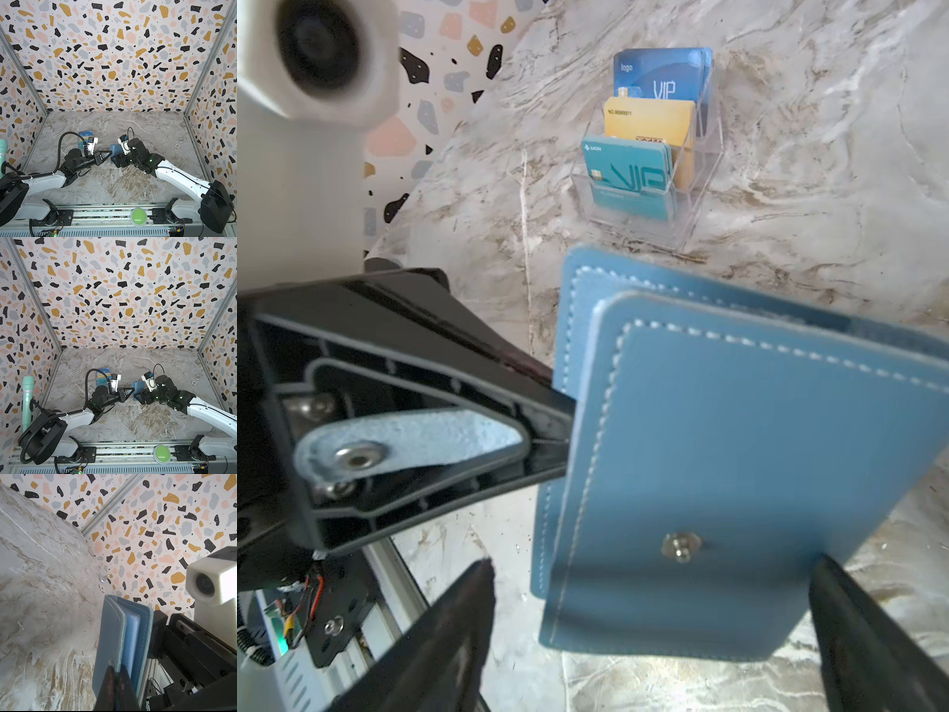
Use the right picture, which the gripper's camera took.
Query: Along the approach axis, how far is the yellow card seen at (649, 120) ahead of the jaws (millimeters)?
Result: 297 mm
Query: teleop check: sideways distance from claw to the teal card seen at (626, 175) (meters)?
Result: 0.024 m left
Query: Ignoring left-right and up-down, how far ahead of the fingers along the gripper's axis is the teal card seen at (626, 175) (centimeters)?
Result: 29.7 cm
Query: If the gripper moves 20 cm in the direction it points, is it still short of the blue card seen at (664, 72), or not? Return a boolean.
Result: True
